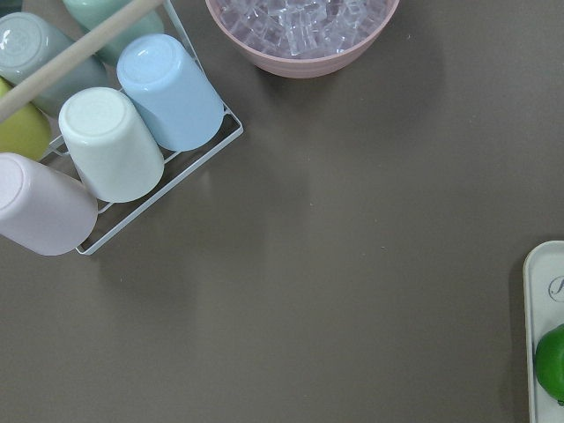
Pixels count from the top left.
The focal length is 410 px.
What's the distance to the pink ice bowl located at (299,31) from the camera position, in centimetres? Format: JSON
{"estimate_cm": 41.6}
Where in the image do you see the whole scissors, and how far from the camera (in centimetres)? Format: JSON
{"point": null, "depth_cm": null}
